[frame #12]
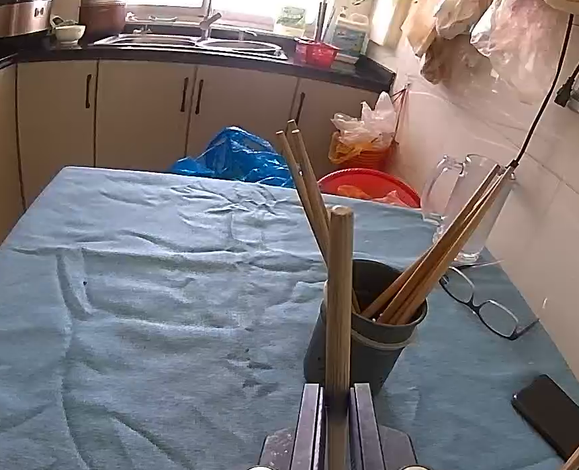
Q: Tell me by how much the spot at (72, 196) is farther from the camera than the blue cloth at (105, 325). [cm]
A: 17.6 centimeters
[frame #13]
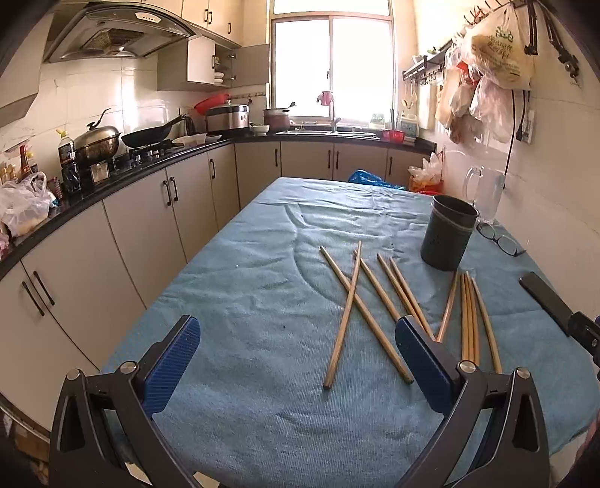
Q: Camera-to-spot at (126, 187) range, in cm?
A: 69.6 centimeters
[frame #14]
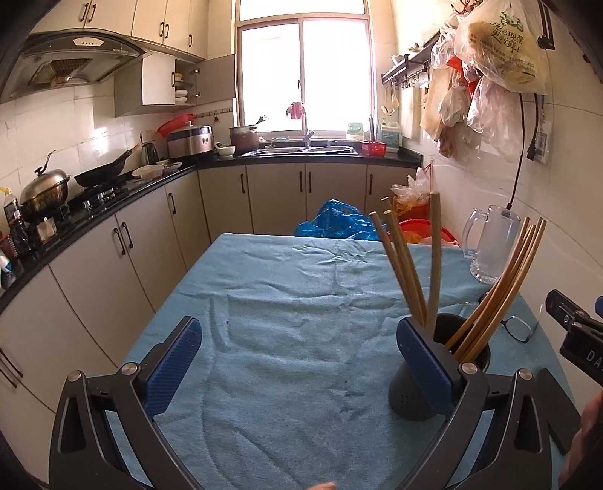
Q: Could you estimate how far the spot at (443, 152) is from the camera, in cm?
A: 80.7 centimeters
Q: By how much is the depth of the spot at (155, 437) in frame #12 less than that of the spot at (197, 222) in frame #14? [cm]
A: 118.6 centimeters
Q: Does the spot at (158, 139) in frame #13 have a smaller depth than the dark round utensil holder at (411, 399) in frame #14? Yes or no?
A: no
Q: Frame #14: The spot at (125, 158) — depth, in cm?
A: 79.5 centimeters
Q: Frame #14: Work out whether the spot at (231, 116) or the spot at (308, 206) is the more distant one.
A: the spot at (231, 116)
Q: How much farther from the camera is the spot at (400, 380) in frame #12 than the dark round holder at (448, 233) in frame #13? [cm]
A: 7.9 centimeters
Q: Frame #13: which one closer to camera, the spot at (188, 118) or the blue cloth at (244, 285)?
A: the blue cloth at (244, 285)
